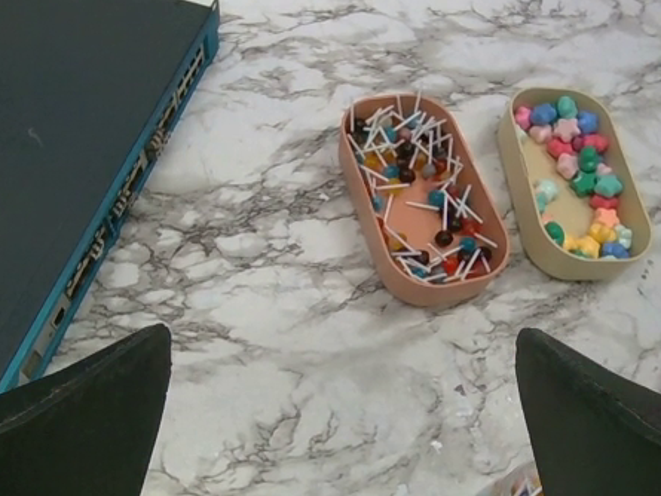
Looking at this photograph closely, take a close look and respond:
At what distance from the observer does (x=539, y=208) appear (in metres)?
0.50

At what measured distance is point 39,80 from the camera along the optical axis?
0.48 meters

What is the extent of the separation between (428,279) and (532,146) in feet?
0.65

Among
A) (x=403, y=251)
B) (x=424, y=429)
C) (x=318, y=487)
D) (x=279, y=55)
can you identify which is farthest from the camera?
(x=279, y=55)

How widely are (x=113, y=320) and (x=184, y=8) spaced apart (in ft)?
0.95

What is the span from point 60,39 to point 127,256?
199mm

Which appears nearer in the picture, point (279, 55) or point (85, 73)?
point (85, 73)

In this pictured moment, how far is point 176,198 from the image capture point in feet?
1.60

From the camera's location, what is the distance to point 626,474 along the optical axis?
0.271 feet

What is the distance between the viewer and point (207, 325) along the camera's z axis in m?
0.43

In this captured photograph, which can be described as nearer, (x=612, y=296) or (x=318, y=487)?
(x=318, y=487)

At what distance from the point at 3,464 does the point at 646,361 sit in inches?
18.98

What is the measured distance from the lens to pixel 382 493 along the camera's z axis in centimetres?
38.3

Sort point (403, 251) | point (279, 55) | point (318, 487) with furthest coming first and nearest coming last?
point (279, 55) > point (403, 251) > point (318, 487)

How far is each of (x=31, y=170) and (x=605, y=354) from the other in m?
0.46

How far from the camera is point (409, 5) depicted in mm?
647

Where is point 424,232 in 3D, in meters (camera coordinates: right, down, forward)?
(0.079, -0.013, 0.487)

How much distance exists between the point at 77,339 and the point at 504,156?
38.7 cm

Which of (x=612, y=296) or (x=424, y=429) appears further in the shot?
(x=612, y=296)

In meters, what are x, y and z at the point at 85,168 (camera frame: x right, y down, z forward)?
(-0.180, -0.058, 0.441)

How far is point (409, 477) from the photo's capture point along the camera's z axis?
1.282 feet

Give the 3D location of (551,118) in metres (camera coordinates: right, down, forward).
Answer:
(0.208, -0.122, 0.538)

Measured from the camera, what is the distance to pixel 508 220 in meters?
0.51
